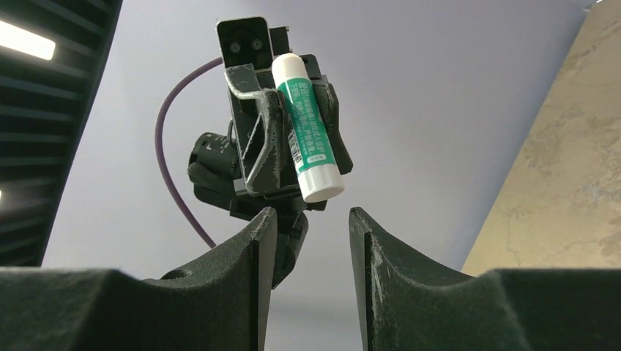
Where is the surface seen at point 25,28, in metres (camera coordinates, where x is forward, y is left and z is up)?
(1.633, 1.506, 0.787)

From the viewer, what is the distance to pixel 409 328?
0.061m

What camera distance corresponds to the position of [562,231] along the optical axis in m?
0.451

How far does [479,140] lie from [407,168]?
0.163m

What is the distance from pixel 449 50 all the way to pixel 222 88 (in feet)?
1.608

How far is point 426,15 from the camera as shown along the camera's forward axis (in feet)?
2.151

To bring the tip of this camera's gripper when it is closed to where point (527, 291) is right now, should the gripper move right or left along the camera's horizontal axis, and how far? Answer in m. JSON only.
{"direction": "right", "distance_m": 0.024}

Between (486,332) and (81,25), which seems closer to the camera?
(486,332)

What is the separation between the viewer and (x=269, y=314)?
778 mm

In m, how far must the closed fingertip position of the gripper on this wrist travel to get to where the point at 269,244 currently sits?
0.025

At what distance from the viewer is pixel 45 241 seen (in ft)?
7.425

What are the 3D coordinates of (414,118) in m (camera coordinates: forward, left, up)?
(0.686, -0.213, 0.133)

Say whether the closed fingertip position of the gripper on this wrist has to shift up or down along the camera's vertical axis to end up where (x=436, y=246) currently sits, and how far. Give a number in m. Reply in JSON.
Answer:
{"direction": "down", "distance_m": 0.125}

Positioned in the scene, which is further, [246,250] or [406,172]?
[406,172]

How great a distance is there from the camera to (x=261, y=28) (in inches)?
10.34

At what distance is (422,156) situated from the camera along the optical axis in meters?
0.696

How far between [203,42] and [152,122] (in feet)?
0.705

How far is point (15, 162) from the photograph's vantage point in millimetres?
1873

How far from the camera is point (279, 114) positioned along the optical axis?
142mm

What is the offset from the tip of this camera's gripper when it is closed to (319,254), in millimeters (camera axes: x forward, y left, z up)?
(599, -9, -149)

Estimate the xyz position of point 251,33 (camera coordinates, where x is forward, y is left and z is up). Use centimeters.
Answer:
(26.2, 5.4, 12.1)

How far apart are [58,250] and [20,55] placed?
60.56 inches

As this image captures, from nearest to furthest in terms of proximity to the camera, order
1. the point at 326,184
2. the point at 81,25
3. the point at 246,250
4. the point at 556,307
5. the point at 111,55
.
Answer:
the point at 556,307, the point at 246,250, the point at 326,184, the point at 111,55, the point at 81,25

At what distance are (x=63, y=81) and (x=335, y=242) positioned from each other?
85.08 inches

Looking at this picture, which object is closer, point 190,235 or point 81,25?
point 190,235

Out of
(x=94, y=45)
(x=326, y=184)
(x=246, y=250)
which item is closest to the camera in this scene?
(x=246, y=250)

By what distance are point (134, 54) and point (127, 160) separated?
24.0 cm
